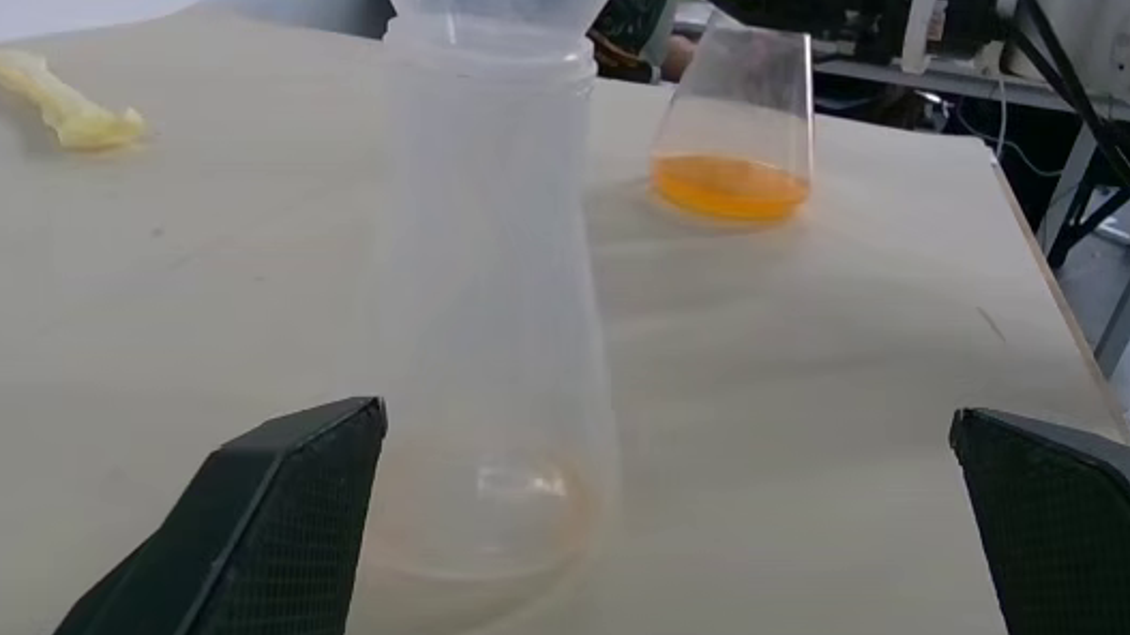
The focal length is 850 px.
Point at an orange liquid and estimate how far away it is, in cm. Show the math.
Pixel: (708, 183)
Edges: (653, 178), (804, 197)
Span in the image = √((804 − 653)² + (197 − 178)²) = 152 px
Real span ≈ 8.3 cm
Depth = focal length × real span ÷ span in the image = 850 × 8.3 ÷ 152 = 46.4 cm
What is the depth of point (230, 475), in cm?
7.2
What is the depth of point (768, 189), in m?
0.450
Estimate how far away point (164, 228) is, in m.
0.377
